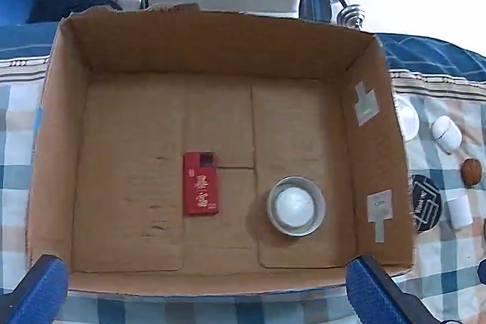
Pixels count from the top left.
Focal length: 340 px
[INFO] gripper opening for the red lighter: 3.7 cm.
[INFO] estimated depth of the red lighter: 37.4 cm.
[INFO] measured depth of the brown nut: 39.8 cm.
[INFO] the red lighter span: 6.9 cm.
[INFO] the cardboard box depth (from camera): 42.0 cm.
